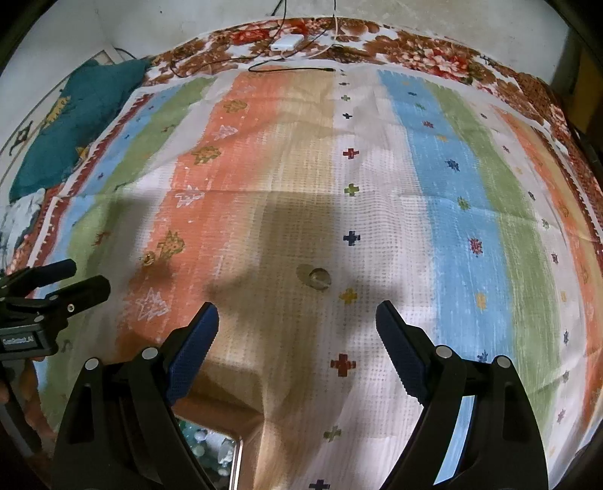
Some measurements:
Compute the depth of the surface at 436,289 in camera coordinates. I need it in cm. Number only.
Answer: 18.5
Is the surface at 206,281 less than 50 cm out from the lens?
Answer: Yes
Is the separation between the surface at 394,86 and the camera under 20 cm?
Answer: No
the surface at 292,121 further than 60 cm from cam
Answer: No
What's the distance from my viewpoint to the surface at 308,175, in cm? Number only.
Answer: 25.6
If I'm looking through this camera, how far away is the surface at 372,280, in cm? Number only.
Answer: 19.5
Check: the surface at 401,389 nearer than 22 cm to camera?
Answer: Yes
